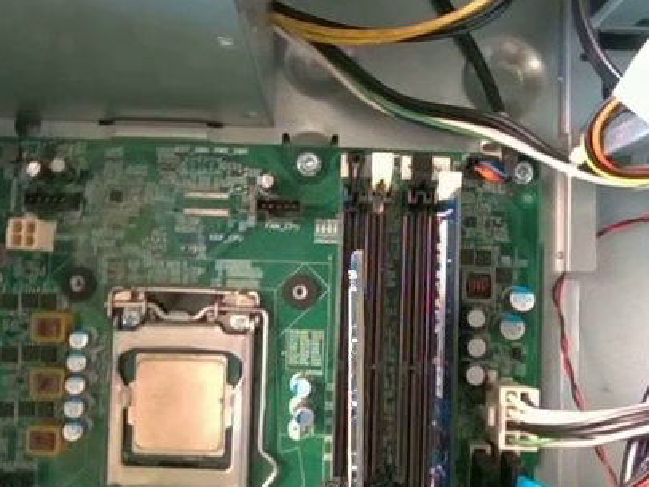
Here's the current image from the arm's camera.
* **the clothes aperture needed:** not in this picture
